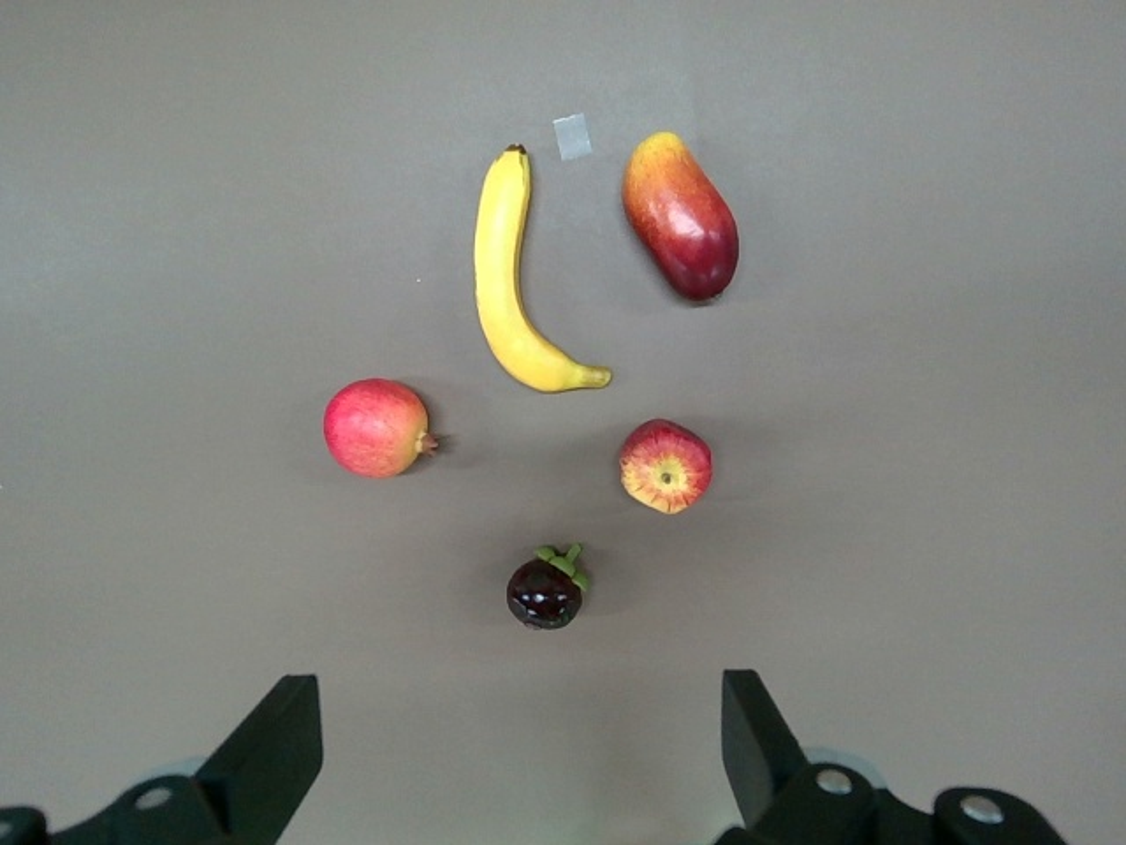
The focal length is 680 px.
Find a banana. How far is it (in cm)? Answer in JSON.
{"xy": [525, 352], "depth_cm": 53.3}
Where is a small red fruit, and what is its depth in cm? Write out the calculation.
Pixel: (377, 421)
Opposite edges: (328, 444), (427, 411)
Size in pixels = sqrt((427 - 328)**2 + (444 - 411)**2) = 104 px
Physical size ~ 7.8 cm
Distance from the camera = focal length * physical size / size in pixels = 680 * 7.8 / 104 = 51.0 cm
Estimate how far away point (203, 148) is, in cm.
53.3
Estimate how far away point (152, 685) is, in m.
0.649
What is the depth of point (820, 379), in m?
0.545
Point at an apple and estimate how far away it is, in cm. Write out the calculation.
Pixel: (662, 458)
Opposite edges: (623, 445), (706, 486)
Size in pixels = sqrt((706 - 623)**2 + (486 - 445)**2) = 93 px
Physical size ~ 7.0 cm
Distance from the camera = focal length * physical size / size in pixels = 680 * 7.0 / 93 = 51.2 cm
